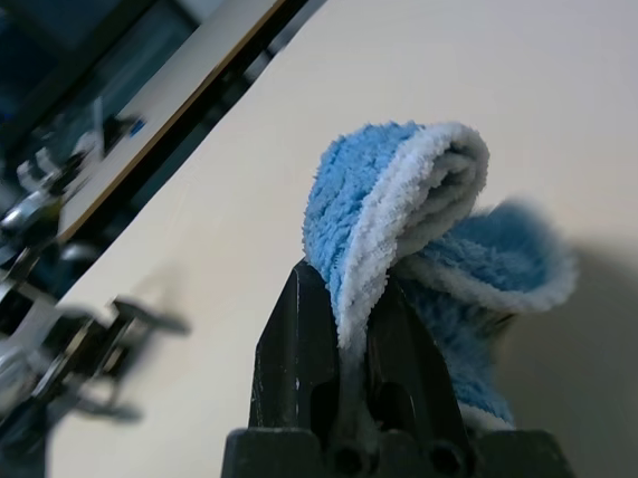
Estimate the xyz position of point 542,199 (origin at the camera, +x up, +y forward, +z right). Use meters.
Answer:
(0.022, 0.244, 0.122)

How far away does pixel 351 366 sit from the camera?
0.291 ft

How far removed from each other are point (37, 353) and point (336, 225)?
15.69 inches

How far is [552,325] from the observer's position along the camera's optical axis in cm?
19.8

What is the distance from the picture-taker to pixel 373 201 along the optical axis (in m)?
0.098

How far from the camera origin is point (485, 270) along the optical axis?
0.134m

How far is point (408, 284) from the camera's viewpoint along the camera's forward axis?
0.126 metres

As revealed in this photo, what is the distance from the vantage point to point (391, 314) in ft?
0.307

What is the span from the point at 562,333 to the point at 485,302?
93 mm

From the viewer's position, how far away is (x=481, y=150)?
4.35 inches

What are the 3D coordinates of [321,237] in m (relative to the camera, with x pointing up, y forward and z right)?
(0.000, 0.111, 0.000)

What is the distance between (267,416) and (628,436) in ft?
0.484

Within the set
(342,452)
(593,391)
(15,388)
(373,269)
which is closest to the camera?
(342,452)

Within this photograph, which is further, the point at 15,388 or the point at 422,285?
the point at 15,388

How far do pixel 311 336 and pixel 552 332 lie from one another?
15.1cm

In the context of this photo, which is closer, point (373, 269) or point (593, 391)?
point (373, 269)

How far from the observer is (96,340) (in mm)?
413

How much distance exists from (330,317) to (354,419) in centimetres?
2.1

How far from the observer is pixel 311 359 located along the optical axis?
0.083 m

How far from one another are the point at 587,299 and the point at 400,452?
0.560ft

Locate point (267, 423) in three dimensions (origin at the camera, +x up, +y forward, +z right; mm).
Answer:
(-32, 75, -9)

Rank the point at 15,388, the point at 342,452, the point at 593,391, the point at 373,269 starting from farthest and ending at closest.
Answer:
the point at 15,388 → the point at 593,391 → the point at 373,269 → the point at 342,452
